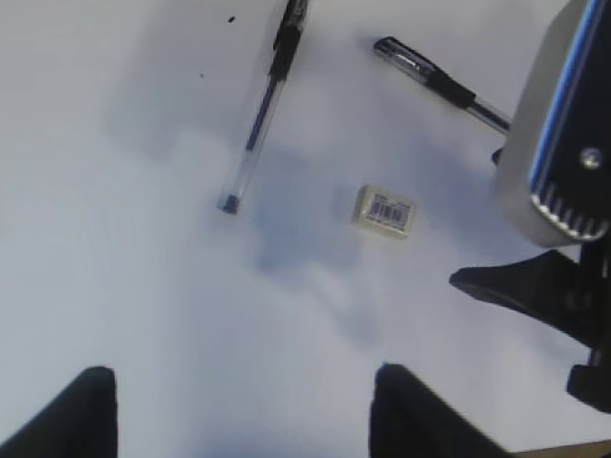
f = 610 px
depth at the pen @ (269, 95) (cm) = 34.9
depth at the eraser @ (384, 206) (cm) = 35.1
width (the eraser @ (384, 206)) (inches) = 0.9
